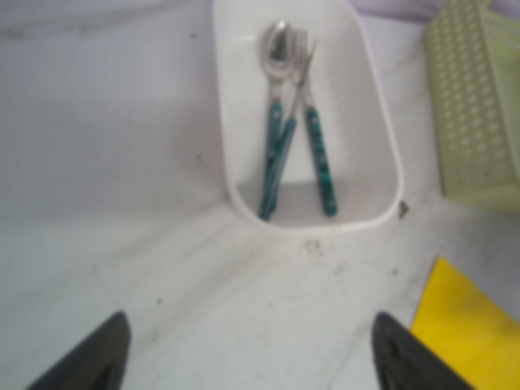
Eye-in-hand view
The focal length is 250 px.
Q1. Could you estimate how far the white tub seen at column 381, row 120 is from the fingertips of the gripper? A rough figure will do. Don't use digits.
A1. Two hundred thirty-eight millimetres

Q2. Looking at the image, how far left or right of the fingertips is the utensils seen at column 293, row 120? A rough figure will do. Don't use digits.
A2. Right forty-seven millimetres

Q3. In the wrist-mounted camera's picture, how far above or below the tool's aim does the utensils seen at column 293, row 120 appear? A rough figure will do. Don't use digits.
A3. Up twenty-five millimetres

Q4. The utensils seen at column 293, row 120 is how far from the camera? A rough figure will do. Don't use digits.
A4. Two hundred seventy-three millimetres

